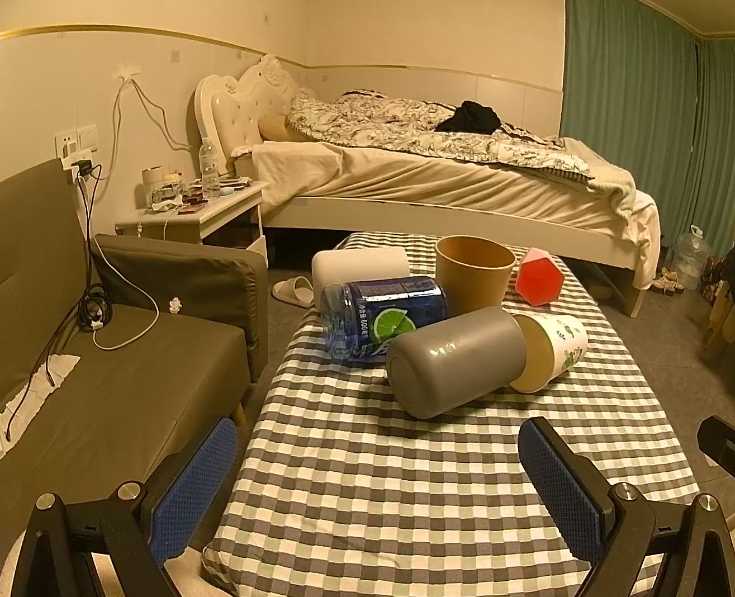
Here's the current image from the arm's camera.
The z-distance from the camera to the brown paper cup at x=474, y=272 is 31.4 cm.
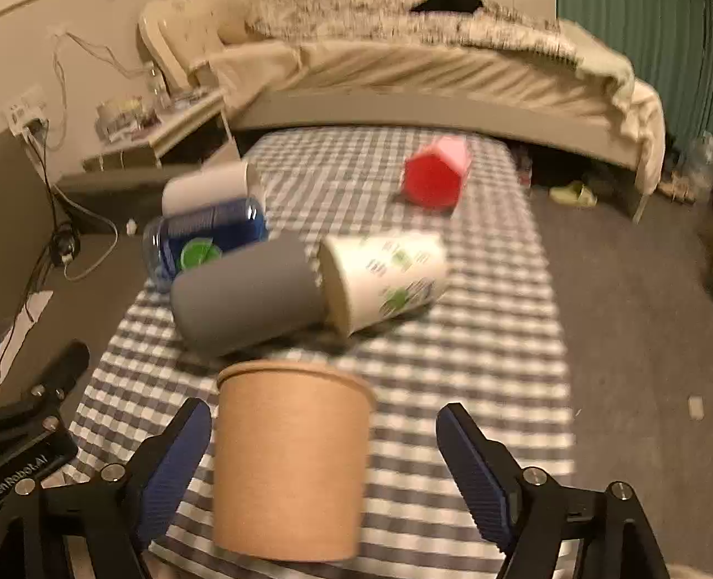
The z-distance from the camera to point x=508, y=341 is 24.3 cm.
